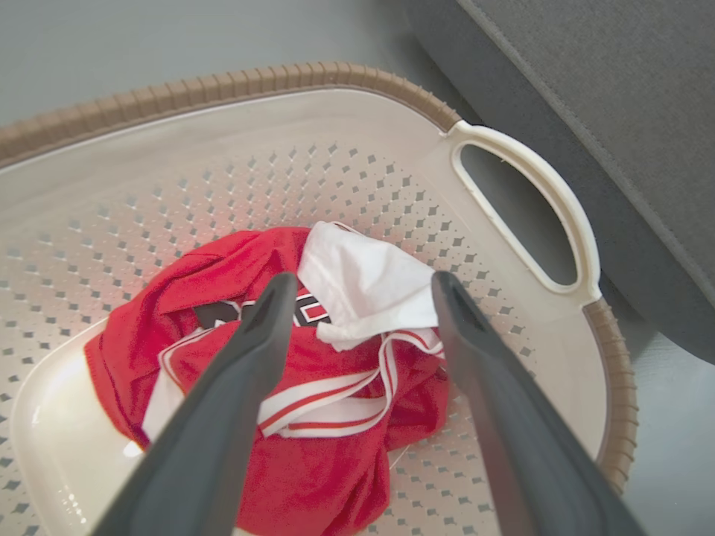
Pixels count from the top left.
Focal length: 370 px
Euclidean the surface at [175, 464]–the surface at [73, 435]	0.223 m
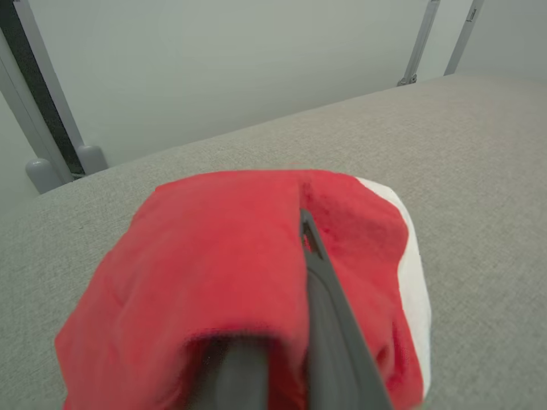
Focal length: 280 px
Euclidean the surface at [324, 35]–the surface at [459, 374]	0.757 m
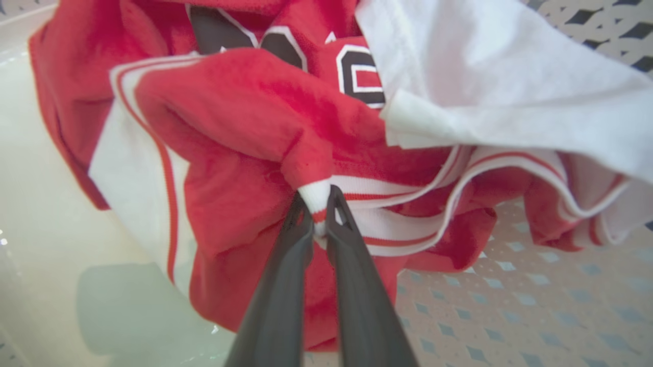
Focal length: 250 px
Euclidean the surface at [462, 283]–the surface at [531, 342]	0.036 m
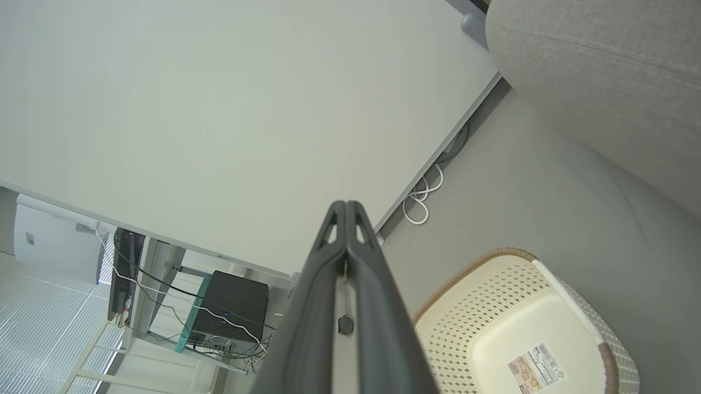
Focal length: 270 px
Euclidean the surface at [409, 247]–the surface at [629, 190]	0.541 m
